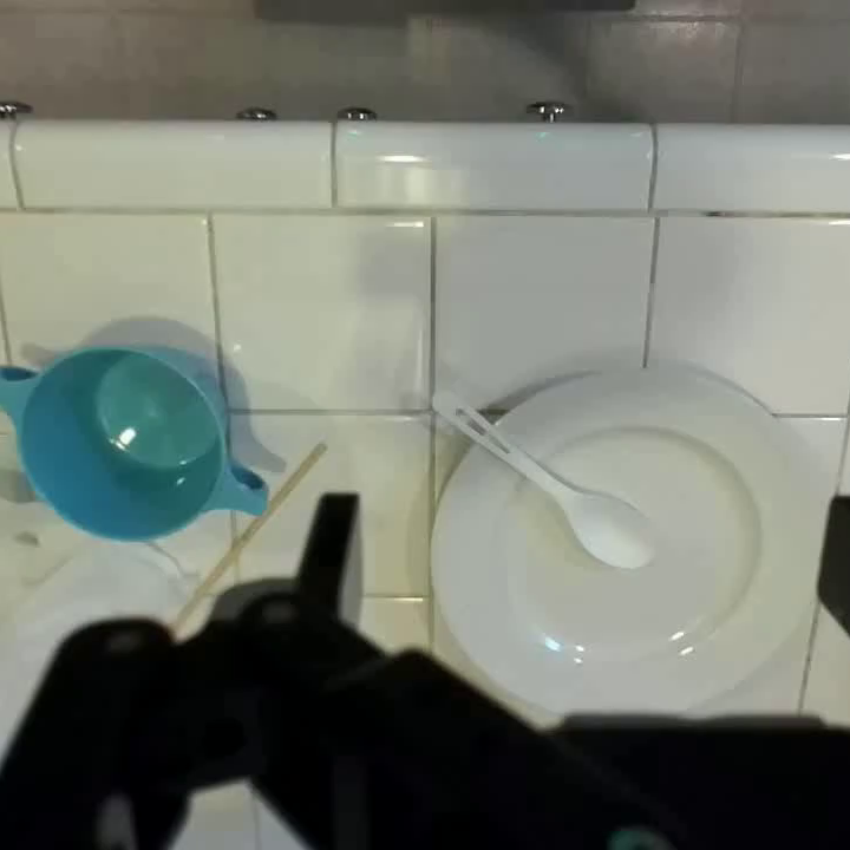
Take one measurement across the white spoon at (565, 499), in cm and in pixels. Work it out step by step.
Real size ≈ 14.1 cm
Opposite edges: (443, 418), (652, 557)
Size in pixels = √((652 − 443)² + (557 − 418)²) = 251 px
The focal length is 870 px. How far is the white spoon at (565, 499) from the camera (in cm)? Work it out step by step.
Depth = focal length × real size / size in pixels = 870 × 14.1 / 251 = 48.9 cm
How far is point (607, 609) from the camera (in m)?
0.497
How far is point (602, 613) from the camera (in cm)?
49.8
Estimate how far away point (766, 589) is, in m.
0.484
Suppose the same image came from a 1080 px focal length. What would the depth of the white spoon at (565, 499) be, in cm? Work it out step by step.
Depth = focal length × real size / size in pixels = 1080 × 14.1 / 251 = 60.7 cm
